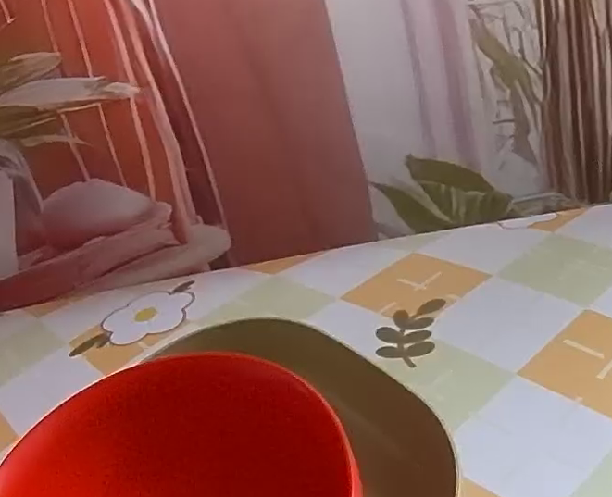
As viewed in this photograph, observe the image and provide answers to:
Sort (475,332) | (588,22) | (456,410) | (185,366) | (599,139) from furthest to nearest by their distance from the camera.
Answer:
(599,139) > (588,22) > (475,332) > (456,410) > (185,366)

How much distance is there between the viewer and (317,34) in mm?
468

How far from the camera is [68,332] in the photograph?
0.404 metres

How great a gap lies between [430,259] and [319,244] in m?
0.181

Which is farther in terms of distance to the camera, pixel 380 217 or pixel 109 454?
pixel 380 217

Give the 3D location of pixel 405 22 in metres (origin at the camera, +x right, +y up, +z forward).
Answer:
(0.067, 0.160, 0.465)

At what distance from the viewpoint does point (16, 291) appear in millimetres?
537

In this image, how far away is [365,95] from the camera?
0.492 metres

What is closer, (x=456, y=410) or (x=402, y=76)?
(x=456, y=410)

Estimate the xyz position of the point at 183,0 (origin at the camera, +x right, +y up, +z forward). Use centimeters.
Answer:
(-8.1, 17.0, 44.4)

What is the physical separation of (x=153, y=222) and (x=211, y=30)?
0.160m

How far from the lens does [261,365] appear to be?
18.1 centimetres

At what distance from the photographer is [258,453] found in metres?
0.181

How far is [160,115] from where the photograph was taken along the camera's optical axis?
1.616 ft

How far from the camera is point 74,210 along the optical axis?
1.718 ft

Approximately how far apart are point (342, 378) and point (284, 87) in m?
0.302

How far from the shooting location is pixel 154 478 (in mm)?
192

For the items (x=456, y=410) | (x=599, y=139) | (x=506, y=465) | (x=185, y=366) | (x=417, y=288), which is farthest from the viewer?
(x=599, y=139)

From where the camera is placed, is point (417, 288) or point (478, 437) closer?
point (478, 437)

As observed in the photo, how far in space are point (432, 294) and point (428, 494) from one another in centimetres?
17.5

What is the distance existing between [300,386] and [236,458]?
32 mm

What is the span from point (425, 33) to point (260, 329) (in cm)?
29.4

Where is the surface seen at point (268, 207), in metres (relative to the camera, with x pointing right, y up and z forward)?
(-0.029, 0.032, 0.535)
